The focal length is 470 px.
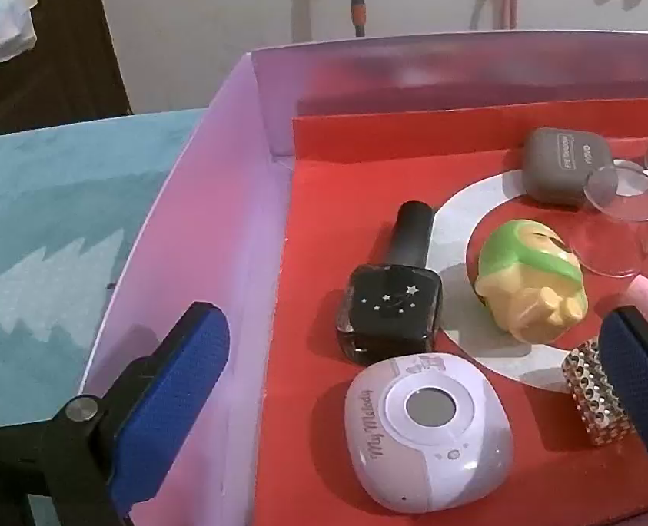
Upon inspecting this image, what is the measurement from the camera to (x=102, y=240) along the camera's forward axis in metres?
0.244

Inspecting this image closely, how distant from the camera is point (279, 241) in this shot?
225 mm

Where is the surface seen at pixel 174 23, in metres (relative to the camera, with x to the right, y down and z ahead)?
(-0.417, -0.600, 1.091)

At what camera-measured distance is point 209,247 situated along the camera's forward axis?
0.570 feet

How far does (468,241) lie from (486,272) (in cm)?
5.6

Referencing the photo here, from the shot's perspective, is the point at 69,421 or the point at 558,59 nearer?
the point at 69,421

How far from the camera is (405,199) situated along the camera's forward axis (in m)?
0.231

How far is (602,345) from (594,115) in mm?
183

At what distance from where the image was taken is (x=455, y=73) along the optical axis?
22.8 centimetres

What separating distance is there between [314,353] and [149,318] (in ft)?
0.228

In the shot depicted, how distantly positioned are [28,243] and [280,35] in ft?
3.354

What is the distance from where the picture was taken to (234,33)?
3.629 ft

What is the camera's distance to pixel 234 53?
45.09 inches

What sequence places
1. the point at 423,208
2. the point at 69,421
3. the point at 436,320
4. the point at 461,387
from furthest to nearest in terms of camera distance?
the point at 423,208 > the point at 436,320 > the point at 461,387 > the point at 69,421

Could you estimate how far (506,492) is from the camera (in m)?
0.126

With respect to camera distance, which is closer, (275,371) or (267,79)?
(275,371)

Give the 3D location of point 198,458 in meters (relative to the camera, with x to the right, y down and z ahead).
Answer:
(-0.040, 0.061, 0.136)

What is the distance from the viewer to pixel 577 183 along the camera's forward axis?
0.198 m

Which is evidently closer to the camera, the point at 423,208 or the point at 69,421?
the point at 69,421

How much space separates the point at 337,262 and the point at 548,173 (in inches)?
4.24

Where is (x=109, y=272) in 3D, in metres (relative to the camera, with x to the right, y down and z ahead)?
(-0.110, 0.009, 0.227)

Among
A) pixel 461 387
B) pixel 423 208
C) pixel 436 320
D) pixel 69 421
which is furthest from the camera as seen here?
pixel 423 208

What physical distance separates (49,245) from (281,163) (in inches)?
5.87
